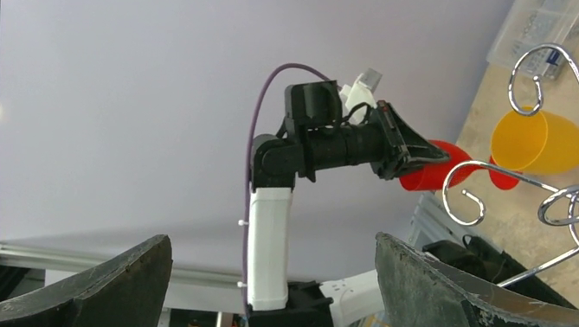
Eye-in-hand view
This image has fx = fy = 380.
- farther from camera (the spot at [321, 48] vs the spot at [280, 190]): The spot at [321, 48]
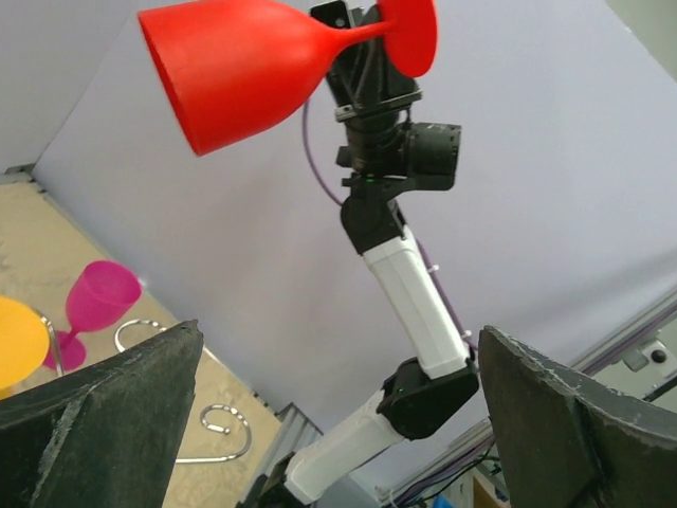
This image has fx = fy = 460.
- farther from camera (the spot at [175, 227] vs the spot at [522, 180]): The spot at [175, 227]
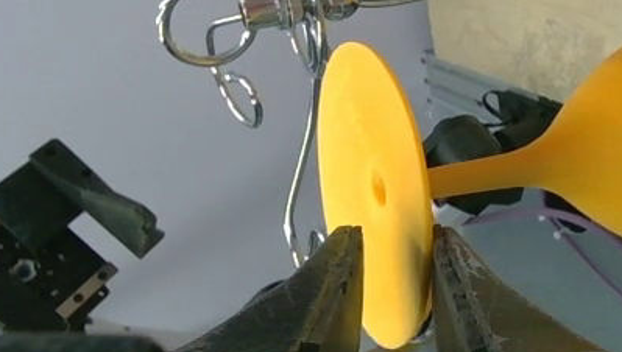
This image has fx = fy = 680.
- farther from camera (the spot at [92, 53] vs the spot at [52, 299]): The spot at [92, 53]
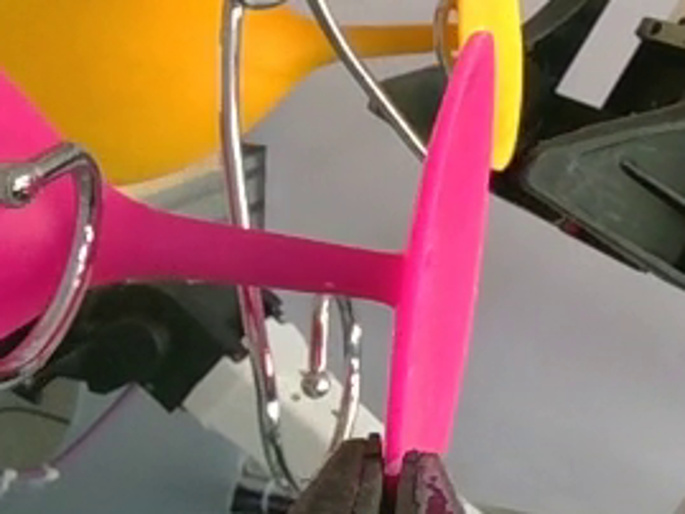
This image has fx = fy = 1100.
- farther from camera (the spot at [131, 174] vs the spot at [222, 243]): The spot at [131, 174]
